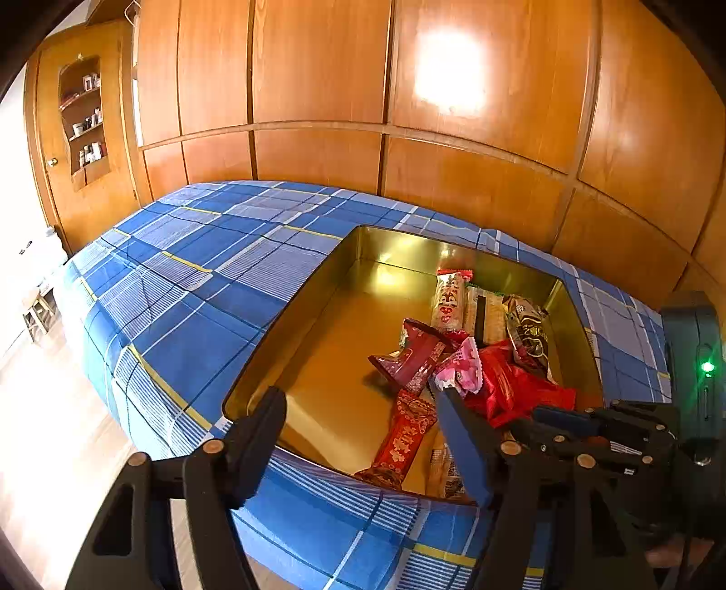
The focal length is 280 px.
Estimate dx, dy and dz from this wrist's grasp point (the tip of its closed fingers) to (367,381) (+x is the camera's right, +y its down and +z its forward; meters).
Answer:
(0.006, 0.021, 0.106)

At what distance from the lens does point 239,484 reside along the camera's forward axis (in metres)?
0.063

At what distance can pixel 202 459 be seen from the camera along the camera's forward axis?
65 millimetres

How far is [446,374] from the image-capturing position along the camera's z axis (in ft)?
0.687

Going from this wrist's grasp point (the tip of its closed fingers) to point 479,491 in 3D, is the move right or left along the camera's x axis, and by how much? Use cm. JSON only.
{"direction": "right", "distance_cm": 3.6}

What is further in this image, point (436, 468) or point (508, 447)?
point (436, 468)

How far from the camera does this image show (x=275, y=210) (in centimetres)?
49.4

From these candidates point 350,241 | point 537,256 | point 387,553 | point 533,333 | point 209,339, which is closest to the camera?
point 387,553

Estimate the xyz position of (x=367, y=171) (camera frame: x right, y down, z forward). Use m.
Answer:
(0.016, -0.320, 0.558)

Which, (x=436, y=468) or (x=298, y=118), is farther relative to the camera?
(x=298, y=118)

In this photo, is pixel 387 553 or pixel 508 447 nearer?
pixel 508 447

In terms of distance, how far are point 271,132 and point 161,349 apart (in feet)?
1.995

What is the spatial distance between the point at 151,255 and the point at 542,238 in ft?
2.463

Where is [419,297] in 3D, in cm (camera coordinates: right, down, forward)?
(6.9, -2.1, 31.8)

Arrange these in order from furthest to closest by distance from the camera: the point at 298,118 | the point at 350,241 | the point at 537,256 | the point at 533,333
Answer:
1. the point at 298,118
2. the point at 537,256
3. the point at 350,241
4. the point at 533,333

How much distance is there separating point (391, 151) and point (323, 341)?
0.449m

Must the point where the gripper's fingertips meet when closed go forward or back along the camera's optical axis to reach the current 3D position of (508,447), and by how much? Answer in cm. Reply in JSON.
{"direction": "back", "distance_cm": 5.8}

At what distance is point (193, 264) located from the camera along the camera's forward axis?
0.362m

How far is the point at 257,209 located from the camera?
502mm

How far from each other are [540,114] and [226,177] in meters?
0.849

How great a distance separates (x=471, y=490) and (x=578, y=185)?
573 millimetres

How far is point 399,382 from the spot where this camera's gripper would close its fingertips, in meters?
0.091

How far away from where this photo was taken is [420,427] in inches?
7.30

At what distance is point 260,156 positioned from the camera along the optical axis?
0.637 m

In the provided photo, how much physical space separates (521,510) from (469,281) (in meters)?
0.292

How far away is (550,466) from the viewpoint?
0.063m

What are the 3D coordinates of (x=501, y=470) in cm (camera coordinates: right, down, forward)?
(4.2, 4.6, 6.6)
